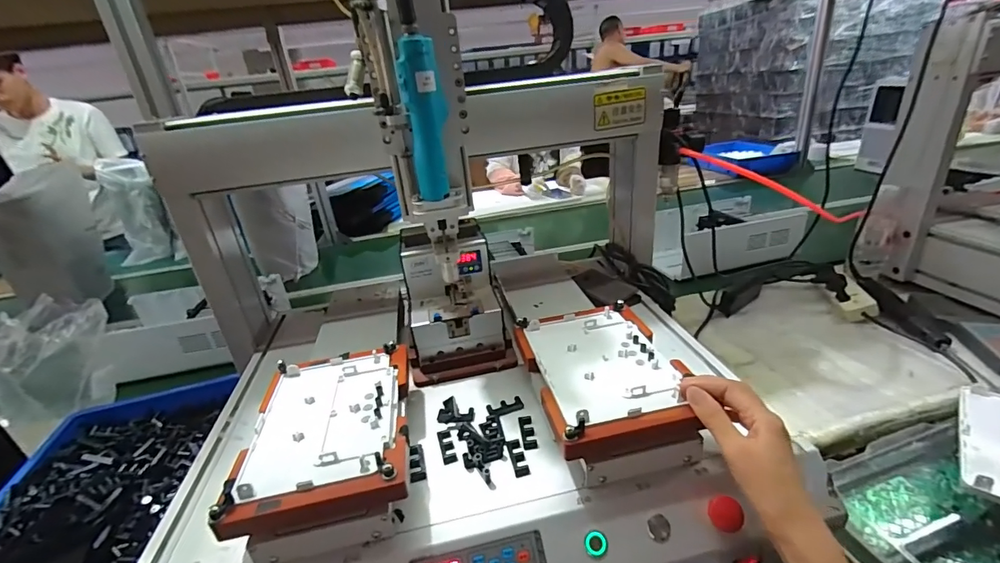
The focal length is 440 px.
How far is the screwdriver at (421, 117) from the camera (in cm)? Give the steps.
Edges: (411, 34), (442, 200)
Physical span parallel to the image plane: about 18.7 cm
Span in pixels = sqrt((442 - 411)^2 + (200 - 34)^2) = 169 px
Distance = focal length * physical span / span in pixels = 440 * 18.7 / 169 = 48.7 cm
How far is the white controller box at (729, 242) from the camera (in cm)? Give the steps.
Edges: (653, 247), (806, 222)
Physical span parallel to the image plane: about 41.5 cm
Span in pixels = sqrt((806 - 653)^2 + (247 - 222)^2) = 155 px
Distance = focal length * physical span / span in pixels = 440 * 41.5 / 155 = 117.8 cm
